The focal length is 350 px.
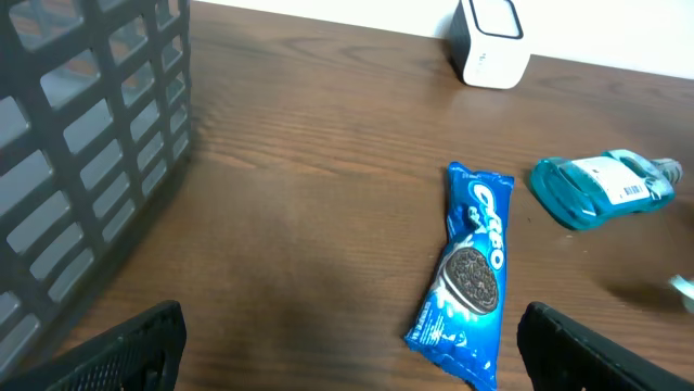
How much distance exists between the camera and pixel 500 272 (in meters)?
0.25

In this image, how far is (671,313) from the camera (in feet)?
0.93

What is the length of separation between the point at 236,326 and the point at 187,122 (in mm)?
142

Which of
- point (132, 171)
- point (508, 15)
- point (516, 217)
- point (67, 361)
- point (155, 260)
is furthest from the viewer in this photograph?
point (508, 15)

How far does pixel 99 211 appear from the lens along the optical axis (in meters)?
0.17

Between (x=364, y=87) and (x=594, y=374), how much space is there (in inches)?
16.06

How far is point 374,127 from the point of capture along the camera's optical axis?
385mm

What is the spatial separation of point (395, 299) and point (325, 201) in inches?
3.94

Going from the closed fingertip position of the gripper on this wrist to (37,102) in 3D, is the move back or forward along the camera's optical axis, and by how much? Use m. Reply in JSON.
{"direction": "forward", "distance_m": 0.023}

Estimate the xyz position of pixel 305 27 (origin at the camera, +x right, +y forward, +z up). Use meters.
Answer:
(-0.066, 0.523, 0.251)

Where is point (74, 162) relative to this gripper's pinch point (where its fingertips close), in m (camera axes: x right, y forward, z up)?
(-0.112, 0.048, 0.048)

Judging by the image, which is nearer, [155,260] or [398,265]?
[155,260]

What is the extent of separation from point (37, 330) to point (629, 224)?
464 mm

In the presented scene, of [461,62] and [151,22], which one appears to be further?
[461,62]

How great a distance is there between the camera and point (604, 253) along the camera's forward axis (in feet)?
1.03

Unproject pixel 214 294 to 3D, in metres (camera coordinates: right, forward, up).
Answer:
(-0.089, 0.230, -0.065)

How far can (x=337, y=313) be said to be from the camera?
0.775ft

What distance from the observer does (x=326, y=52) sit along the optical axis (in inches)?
19.00

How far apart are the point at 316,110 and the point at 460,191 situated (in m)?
0.18

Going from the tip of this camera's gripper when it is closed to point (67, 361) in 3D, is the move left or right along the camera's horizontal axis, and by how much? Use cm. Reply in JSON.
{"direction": "left", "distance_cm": 5.1}

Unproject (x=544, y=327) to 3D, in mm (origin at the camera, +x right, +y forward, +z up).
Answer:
(47, 83, -31)

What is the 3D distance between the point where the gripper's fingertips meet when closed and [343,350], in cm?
14.1

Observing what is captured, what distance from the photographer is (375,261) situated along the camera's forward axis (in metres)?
0.27

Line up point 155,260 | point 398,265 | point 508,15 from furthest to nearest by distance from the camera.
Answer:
point 508,15
point 398,265
point 155,260

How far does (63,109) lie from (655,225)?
1.568ft

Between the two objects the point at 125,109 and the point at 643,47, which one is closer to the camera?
the point at 125,109

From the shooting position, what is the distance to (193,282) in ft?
0.76
